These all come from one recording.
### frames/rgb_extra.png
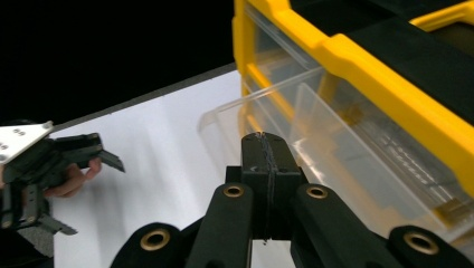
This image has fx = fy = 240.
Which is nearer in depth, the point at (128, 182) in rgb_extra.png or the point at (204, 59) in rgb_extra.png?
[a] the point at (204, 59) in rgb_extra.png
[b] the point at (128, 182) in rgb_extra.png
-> [b]
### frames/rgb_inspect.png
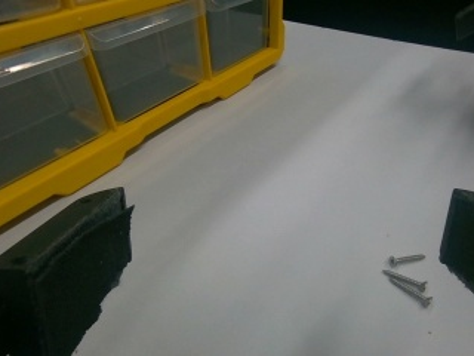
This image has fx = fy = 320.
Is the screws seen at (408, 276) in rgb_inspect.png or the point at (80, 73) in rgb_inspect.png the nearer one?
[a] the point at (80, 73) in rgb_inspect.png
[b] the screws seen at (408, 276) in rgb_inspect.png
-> [b]
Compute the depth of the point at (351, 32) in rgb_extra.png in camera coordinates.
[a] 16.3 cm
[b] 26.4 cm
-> [a]
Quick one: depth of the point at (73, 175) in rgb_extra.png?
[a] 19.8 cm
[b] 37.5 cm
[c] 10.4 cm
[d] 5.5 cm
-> [b]
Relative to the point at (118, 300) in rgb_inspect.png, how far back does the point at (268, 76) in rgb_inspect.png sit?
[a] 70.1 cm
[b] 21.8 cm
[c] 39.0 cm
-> [b]
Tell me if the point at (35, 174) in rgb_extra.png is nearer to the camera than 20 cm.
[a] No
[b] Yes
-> [a]
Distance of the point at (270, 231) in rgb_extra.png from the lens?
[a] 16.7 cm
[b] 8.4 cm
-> [b]
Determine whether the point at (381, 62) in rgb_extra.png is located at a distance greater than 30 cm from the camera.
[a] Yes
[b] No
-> [b]
